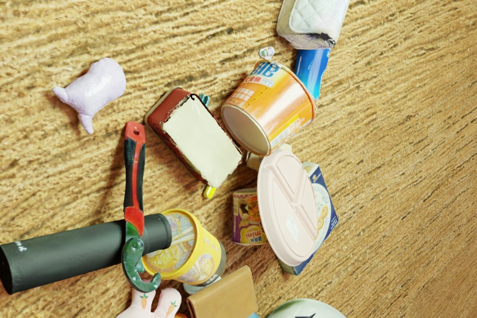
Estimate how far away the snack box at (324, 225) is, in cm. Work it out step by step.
Edges: (318, 164), (291, 274)
Real size: about 24.9 cm
Size in the image = sqrt((318 - 291)^2 + (274 - 164)^2) = 113 px
Focal length: about 540 px
Depth = focal length * real size / size in the image = 540 * 24.9 / 113 = 119.0 cm
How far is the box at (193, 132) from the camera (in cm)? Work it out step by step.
Edges: (161, 97), (231, 173)
Real size: about 17.3 cm
Size in the image = sqrt((231 - 161)^2 + (173 - 97)^2) = 103 px
Depth = focal length * real size / size in the image = 540 * 17.3 / 103 = 90.7 cm
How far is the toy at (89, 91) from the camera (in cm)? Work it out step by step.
Edges: (71, 107), (120, 66)
Real size: about 9.2 cm
Size in the image = sqrt((120 - 71)^2 + (107 - 66)^2) = 64 px
Depth = focal length * real size / size in the image = 540 * 9.2 / 64 = 77.6 cm
